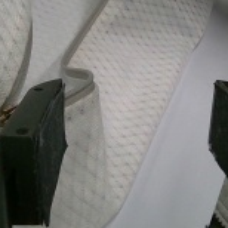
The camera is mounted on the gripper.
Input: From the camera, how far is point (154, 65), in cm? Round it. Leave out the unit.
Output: 24
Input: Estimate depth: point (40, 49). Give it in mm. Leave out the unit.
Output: 206
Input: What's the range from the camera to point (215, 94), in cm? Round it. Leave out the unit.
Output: 11
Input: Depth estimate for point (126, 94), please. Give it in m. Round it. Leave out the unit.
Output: 0.22
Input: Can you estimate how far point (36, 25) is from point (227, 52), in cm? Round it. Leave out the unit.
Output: 16
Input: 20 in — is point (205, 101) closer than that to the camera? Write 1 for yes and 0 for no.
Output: 1
